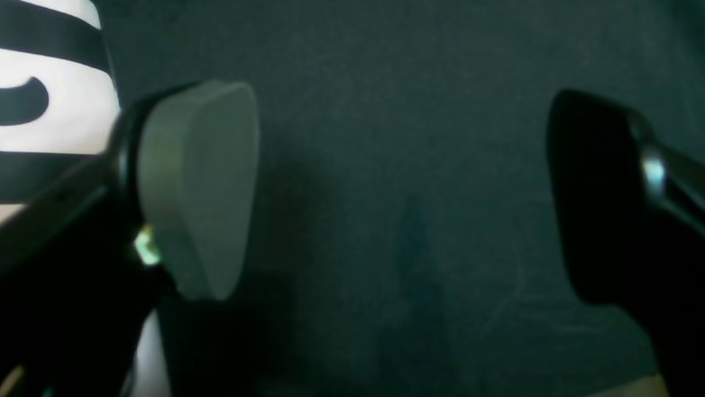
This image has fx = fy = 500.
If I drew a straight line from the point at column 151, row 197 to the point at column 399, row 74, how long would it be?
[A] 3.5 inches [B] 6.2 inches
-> [B] 6.2 inches
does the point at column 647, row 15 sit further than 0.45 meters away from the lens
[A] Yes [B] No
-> [B] No
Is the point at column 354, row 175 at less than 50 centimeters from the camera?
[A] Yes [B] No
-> [A] Yes
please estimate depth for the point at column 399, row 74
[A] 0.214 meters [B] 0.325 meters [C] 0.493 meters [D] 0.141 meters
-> [A] 0.214 meters
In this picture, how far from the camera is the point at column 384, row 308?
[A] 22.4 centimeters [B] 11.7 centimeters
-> [A] 22.4 centimeters
